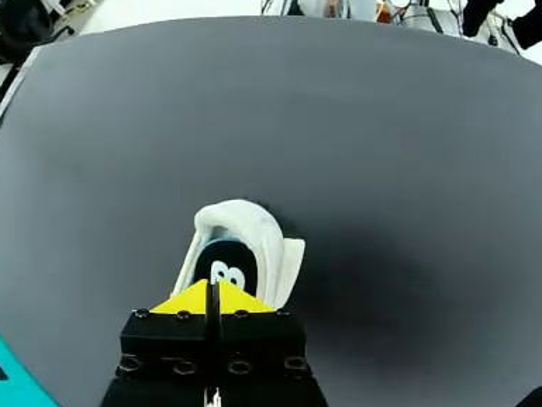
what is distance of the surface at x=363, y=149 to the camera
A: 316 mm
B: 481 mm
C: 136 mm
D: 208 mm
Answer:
A
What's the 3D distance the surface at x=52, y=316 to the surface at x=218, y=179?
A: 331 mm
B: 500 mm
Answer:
A
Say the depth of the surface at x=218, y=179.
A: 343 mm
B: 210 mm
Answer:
A
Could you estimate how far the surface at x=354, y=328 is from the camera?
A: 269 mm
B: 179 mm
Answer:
A
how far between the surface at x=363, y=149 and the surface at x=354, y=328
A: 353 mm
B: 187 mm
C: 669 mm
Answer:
B
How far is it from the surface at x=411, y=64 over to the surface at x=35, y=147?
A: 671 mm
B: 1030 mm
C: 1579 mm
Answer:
A
